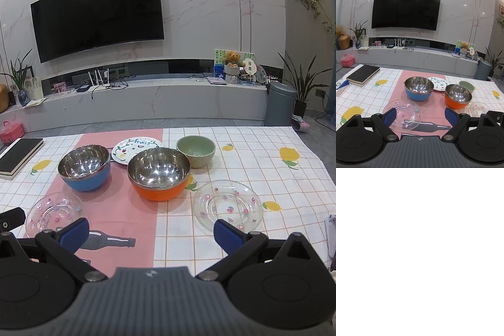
farther-by the surface at (291, 51) vs the surface at (133, 164) = 0.98 meters
the surface at (291, 51)–the surface at (133, 164) distance = 2.03 meters
the surface at (297, 156) z distance from camera = 0.53 meters
closest to lens, the surface at (291, 97) or the surface at (251, 100) = The surface at (291, 97)
sensor-to-surface at (35, 253) distance = 0.07 meters
distance camera to the surface at (88, 51) = 1.50 meters
true distance the surface at (251, 100) to the surface at (88, 51) = 1.58 meters
